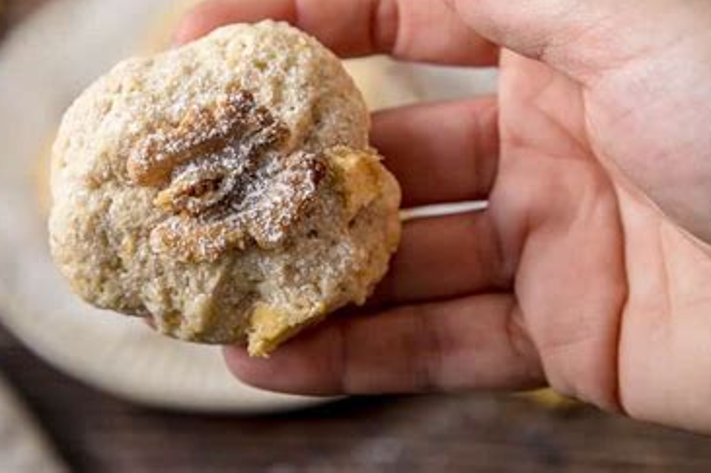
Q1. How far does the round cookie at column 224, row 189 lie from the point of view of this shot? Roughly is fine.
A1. 14 in.

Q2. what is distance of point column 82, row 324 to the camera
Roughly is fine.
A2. 19 in.

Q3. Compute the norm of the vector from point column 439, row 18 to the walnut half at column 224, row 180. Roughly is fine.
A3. 3 in.

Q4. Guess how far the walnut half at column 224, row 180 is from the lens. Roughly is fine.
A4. 14 in.

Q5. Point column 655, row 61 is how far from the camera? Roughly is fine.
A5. 14 in.

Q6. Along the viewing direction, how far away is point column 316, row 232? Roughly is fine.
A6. 14 in.

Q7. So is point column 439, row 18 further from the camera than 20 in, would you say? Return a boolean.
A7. False

